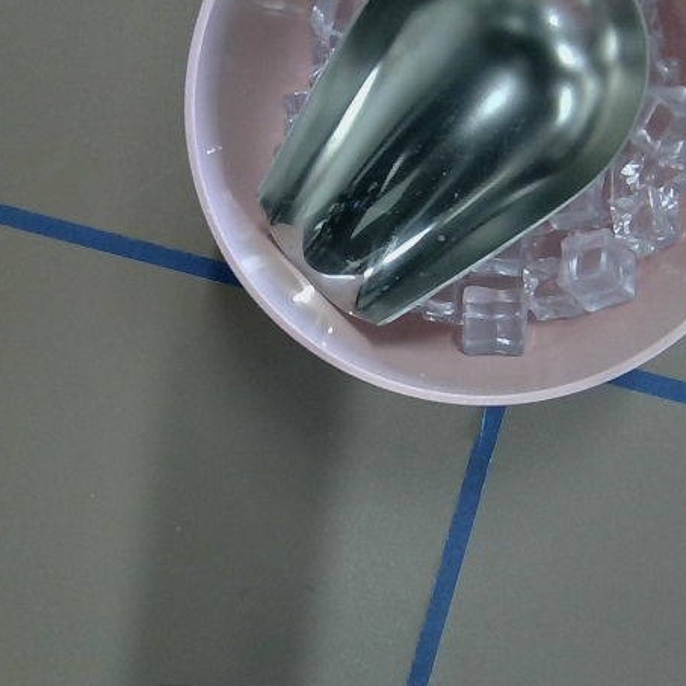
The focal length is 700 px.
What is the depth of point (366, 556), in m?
0.341
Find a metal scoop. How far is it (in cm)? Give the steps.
Pixel: (482, 89)
Edges: (340, 47), (570, 197)
Span in pixels = sqrt((570 - 340)^2 + (197 - 47)^2) = 275 px
True span ≈ 9.6 cm
Distance = focal length * true span / span in pixels = 700 * 9.6 / 275 = 24.4 cm
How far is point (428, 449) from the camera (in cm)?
33.6
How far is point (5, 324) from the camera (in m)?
0.351
